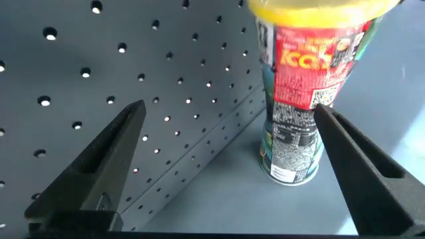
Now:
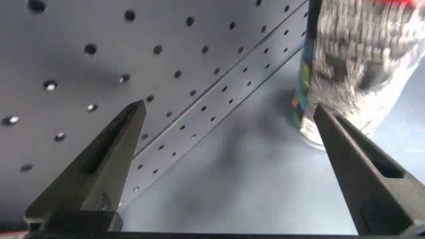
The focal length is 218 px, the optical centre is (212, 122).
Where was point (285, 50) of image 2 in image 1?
[251, 112]
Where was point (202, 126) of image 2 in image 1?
[191, 171]
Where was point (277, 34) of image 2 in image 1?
[244, 103]
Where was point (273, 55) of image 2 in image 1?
[242, 116]
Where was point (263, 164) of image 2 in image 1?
[239, 201]
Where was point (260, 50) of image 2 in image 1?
[233, 114]
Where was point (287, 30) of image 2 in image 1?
[251, 100]
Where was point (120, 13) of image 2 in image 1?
[150, 99]
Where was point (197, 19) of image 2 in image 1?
[194, 98]
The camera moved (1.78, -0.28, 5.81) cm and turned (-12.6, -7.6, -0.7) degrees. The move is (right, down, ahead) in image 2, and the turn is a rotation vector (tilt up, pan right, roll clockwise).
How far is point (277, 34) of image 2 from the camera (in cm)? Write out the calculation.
In image 1: (244, 103)
Lens distortion: small
Without the rotation = (244, 103) rotated by (12.6, 7.6, 0.7) degrees = (277, 52)
Shift in y = 52 - 34 = 18 px
Pixels from centre = 52 - 122 = -70 px
Depth = (focal length × move down - pixels from centre × move ahead) / shift = (218 × (-0.28) - (-70) × 5.81) / 18 = (-61.04 - (-406.7)) / 18 = 345.66 / 18 = 19.2 cm
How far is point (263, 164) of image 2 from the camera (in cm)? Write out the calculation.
In image 1: (239, 201)
Lens distortion: small
Without the rotation = (239, 201) rotated by (12.6, 7.6, 0.7) degrees = (266, 152)
Shift in y = 152 - 164 = -12 px
Pixels from centre = 152 - 122 = 30 px
Depth = (focal length × move down - pixels from centre × move ahead) / shift = (218 × (-0.28) - 30 × 5.81) / (-12) = (-61.04 - 174.3) / (-12) = -235.34 / (-12) = 19.6 cm
